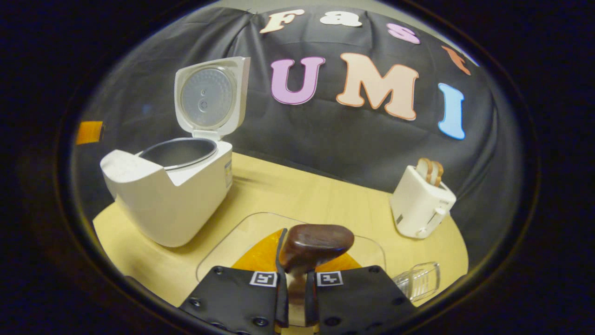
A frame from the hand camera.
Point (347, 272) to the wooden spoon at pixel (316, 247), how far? 3.4 cm
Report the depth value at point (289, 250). 6.5 cm
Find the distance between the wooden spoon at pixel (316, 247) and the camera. 6.0 cm
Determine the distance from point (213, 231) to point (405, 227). 45.3 cm
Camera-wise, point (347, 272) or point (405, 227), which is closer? point (347, 272)
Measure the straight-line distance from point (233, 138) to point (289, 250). 84.0 cm
